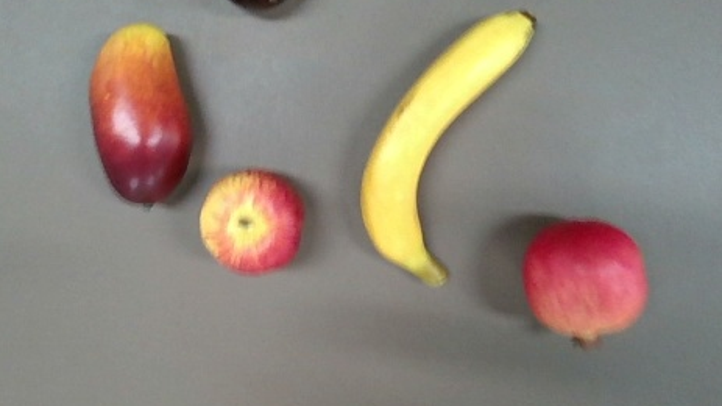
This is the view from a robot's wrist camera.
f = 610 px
Sliding the banana over to the apple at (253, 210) would move it in the image in this vertical direction: down.
In the photo, the apple appears, relative to the red fruit at (583, 264), more to the left.
Since the apple won't move, the banana must go to the left in the image to meet it.
Along the image's vertical axis, the banana is displaced from the red fruit at (583, 264) in this direction: up.
